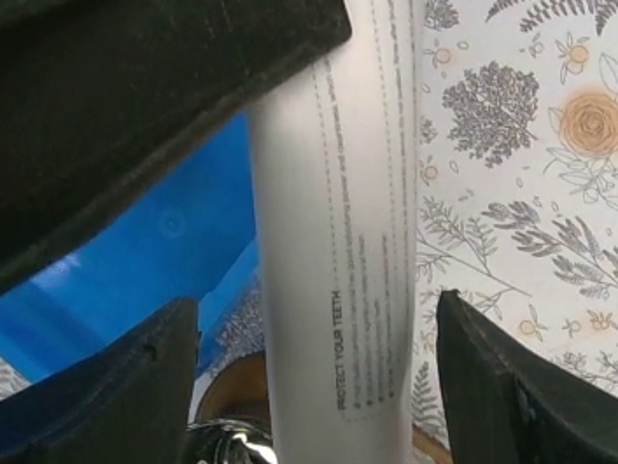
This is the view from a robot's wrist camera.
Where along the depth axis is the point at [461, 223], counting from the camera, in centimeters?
41.0cm
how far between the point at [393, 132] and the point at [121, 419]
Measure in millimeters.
66mm
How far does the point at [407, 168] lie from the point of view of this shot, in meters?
0.127m
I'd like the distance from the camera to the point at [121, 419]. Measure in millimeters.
94mm
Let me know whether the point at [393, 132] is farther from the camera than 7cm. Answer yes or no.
yes
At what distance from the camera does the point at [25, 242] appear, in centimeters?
7.0cm
